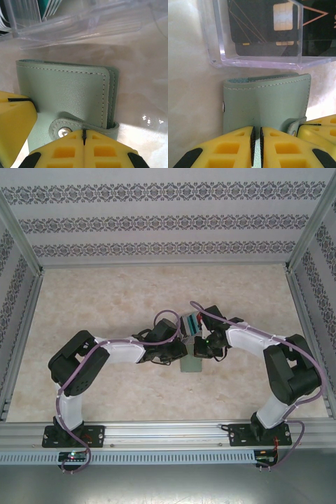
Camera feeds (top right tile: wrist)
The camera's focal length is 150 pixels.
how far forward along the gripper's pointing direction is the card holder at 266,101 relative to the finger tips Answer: 0.9 centimetres
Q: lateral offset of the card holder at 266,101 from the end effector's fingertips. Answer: 0.6 centimetres right
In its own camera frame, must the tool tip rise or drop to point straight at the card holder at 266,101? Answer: Up
